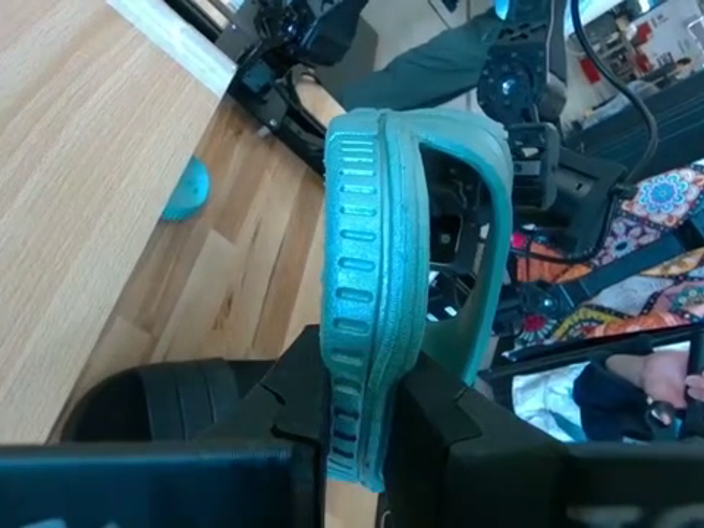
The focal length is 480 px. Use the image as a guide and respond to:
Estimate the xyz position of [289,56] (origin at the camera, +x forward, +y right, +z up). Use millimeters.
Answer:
(577, -77, 254)

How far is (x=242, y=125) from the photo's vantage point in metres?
0.61

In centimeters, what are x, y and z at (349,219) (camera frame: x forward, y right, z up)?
(8.2, -0.1, 0.8)

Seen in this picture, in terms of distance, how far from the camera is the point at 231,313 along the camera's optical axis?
48.6cm

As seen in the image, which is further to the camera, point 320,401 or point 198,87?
point 198,87

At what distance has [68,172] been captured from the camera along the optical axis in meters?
0.25

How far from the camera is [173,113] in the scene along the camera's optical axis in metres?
0.33

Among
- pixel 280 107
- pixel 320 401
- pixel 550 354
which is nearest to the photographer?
pixel 320 401

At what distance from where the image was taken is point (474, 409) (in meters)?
0.07

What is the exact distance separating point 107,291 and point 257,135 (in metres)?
0.42

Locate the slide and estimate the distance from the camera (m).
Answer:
(354,294), 0.081 m

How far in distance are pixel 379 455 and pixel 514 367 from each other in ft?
8.50

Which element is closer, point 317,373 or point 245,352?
point 317,373

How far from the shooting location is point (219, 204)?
0.53m

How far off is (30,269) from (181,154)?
0.444 ft

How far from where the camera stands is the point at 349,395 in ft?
0.28

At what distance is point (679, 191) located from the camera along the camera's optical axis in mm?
2587

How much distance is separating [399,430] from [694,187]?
3.03 metres
